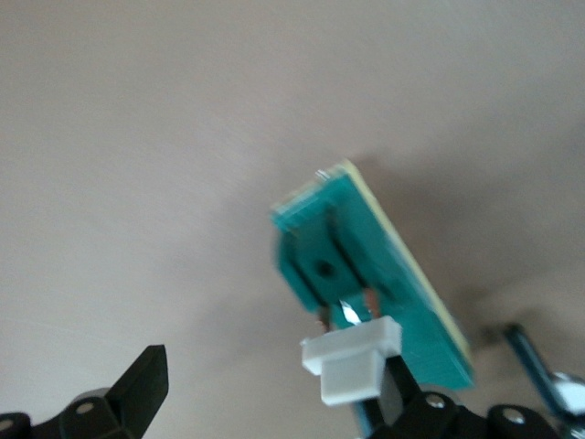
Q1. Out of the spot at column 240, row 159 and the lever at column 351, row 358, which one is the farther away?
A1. The spot at column 240, row 159

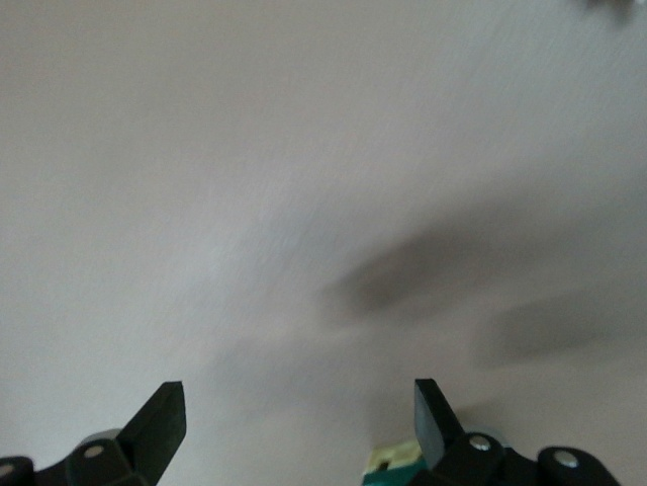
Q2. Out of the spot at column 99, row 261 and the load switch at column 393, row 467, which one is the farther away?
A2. The spot at column 99, row 261

